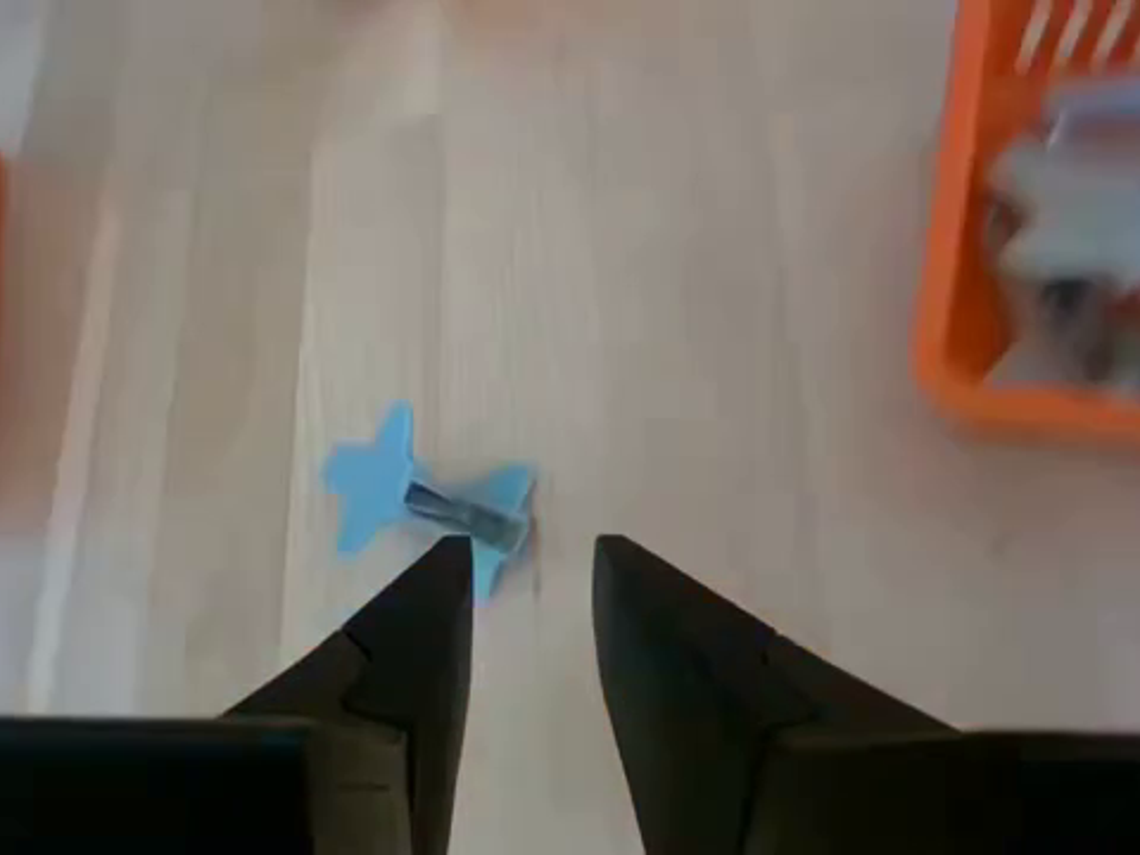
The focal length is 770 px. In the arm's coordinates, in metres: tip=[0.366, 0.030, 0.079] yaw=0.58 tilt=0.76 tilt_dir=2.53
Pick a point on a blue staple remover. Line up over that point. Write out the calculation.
Blue staple remover: pixel (428, 504)
Spot straight below the gripper: (622, 626)
Gap right in the image ≈ -0.049 m
Gap up in the image ≈ 0.035 m
Image right, in the arm's axes = (cos(yaw), sin(yaw)) = (cos(0.58), sin(0.58)) = (0.836, 0.548)
Image up, in the arm's axes = (-sin(yaw), cos(yaw)) = (-0.548, 0.836)
Move = gap right × image right + gap up × image up = -0.049 × (0.836, 0.548) + 0.035 × (-0.548, 0.836) = (-0.060, 0.002) m
Goal = tip + move = (0.366, 0.030) + (-0.060, 0.002) = (0.306, 0.032) m
Distance to move = √((-0.060)² + 0.002²) = 0.060 m
Lined up before moving (within 0.02 m)? 0.060 ≥ 0.02, so no
